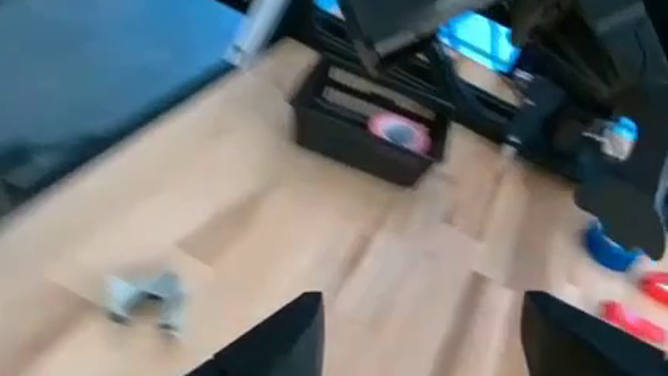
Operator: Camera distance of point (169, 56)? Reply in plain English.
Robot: 0.582 metres or so.
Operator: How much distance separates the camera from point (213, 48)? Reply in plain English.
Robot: Around 0.613 metres.
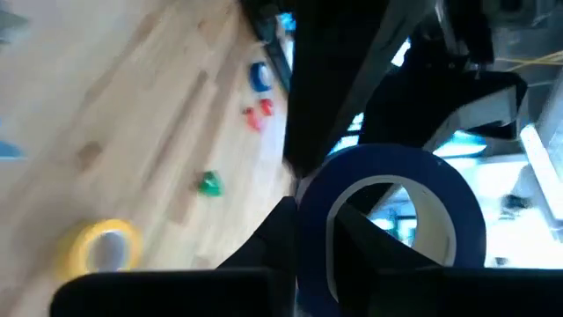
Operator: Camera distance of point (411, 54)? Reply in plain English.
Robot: 0.136 metres or so.
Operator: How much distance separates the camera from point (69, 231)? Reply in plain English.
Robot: Around 0.251 metres.
